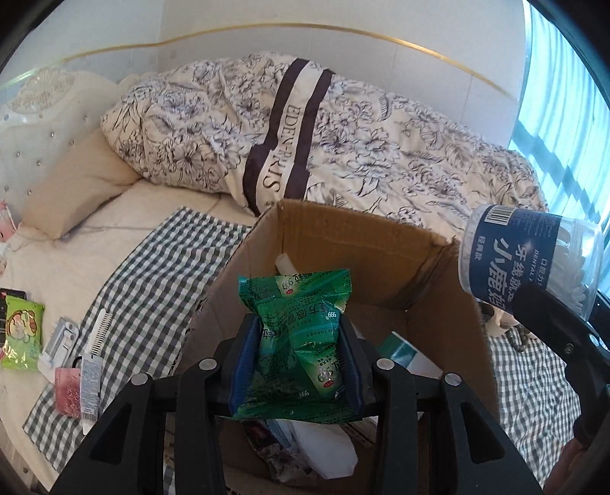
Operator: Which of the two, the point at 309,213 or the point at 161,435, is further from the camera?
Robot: the point at 309,213
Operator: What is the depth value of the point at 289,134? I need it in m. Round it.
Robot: around 0.56 metres
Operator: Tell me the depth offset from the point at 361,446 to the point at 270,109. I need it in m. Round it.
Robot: around 0.37 metres
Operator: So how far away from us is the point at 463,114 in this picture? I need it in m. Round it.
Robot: around 0.76 metres
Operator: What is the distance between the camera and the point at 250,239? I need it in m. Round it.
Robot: around 0.21 metres
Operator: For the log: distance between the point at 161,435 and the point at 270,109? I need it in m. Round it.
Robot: around 0.70 metres
